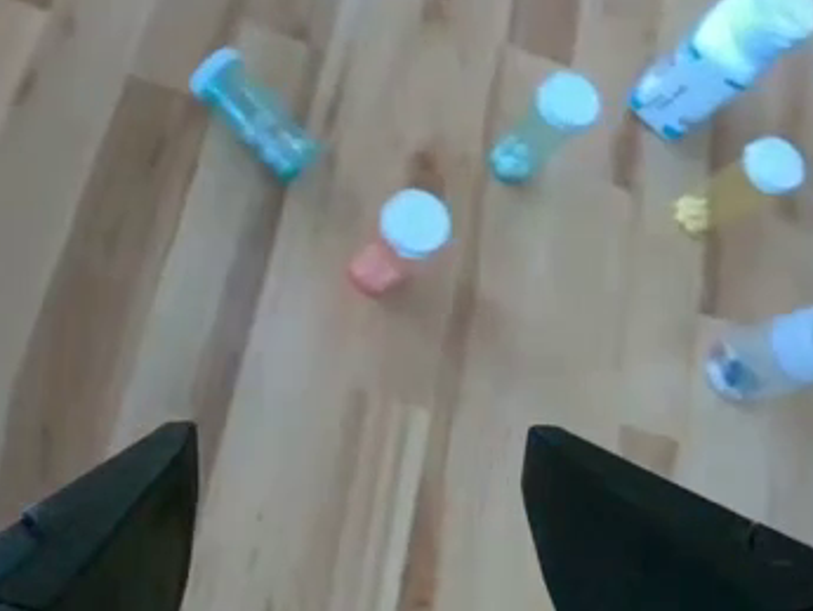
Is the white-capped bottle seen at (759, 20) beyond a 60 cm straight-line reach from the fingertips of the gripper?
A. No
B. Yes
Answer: A
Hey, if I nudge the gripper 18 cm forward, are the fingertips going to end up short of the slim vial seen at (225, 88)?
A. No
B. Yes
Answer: B
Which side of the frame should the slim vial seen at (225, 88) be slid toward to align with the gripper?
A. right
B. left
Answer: A
